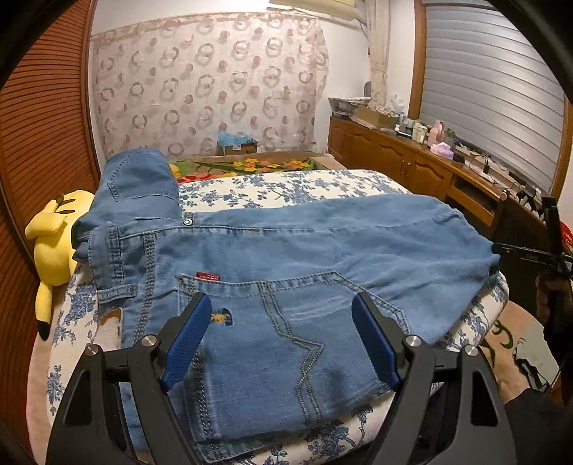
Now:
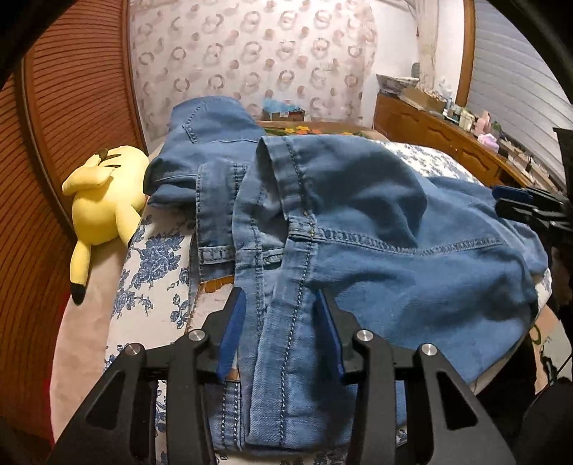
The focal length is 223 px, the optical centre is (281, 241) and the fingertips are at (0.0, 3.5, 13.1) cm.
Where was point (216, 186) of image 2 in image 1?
[99, 244]
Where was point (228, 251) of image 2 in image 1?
[112, 292]
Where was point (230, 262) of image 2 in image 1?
[114, 300]
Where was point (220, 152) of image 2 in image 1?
[126, 210]
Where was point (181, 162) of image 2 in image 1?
[94, 223]
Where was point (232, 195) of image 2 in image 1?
[110, 250]
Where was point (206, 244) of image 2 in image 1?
[100, 288]
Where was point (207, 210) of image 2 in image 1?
[97, 262]
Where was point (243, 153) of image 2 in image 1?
[145, 209]
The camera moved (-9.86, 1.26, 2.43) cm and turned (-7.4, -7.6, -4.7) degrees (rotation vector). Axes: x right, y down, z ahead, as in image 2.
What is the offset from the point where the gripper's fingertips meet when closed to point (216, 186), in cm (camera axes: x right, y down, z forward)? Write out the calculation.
In image 1: (99, 244)
Lens distortion: too large to triangulate
Depth by eye ≈ 14.8 cm
Right of the camera ≈ -4.5 cm
Down from the camera ≈ -3.8 cm
Offset = (right, down, depth) − fingertips = (-4.5, -3.8, 14.8) − (0.0, 3.5, 13.1) = (-4.5, -7.3, 1.7) cm
Is that point where the fingertips would close? no
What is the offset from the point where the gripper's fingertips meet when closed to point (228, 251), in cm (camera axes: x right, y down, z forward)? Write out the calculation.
In image 1: (112, 292)
Lens distortion: too large to triangulate
Depth by eye ≈ 14.7 cm
Right of the camera = (x − centre x) × depth ÷ focal length = (228 − 281) × 14.7 ÷ 223 = -3.5 cm
Down from the camera = (y − centre y) × depth ÷ focal length = (251 − 241) × 14.7 ÷ 223 = 0.7 cm
Offset = (right, down, depth) − fingertips = (-3.5, 0.7, 14.7) − (0.0, 3.5, 13.1) = (-3.5, -2.8, 1.6) cm
Is that point where the fingertips would close? no
